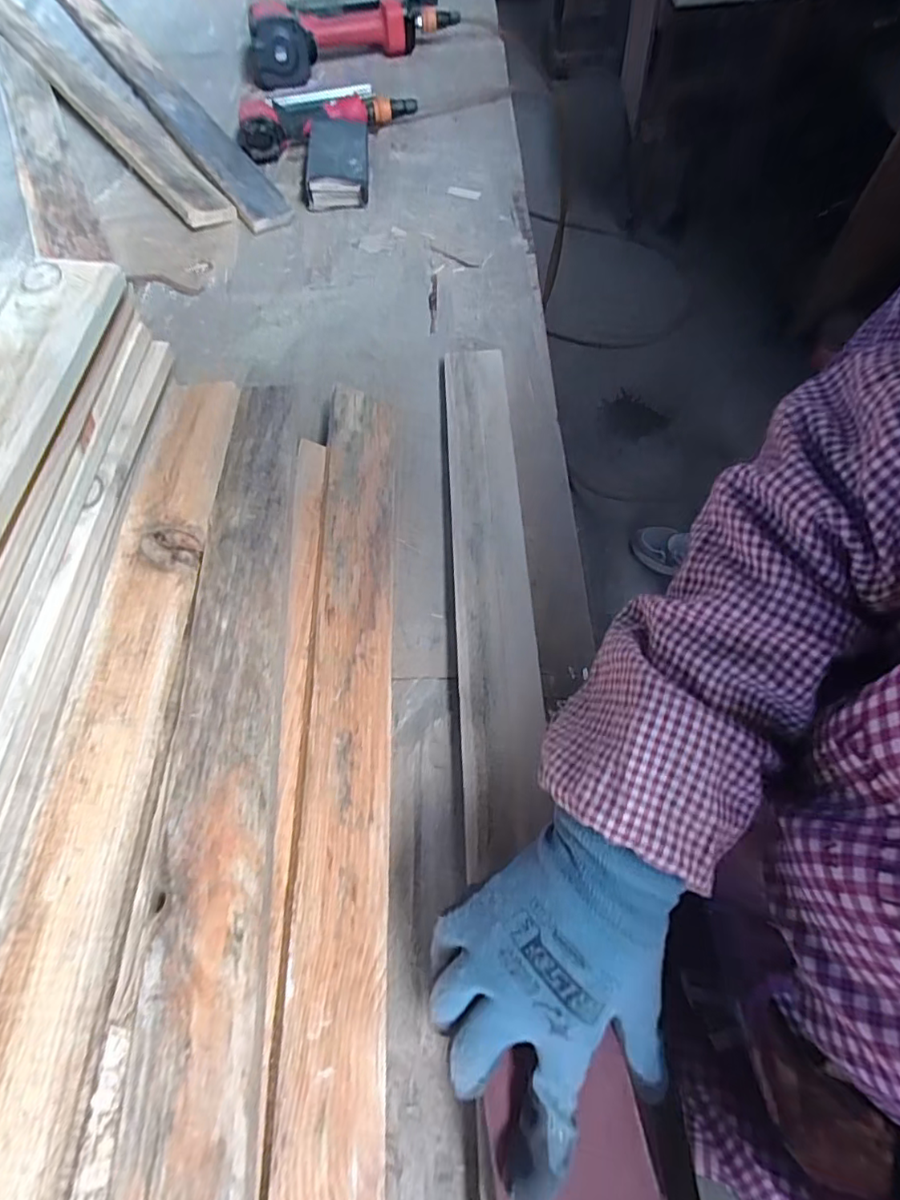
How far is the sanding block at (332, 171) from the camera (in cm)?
71.0
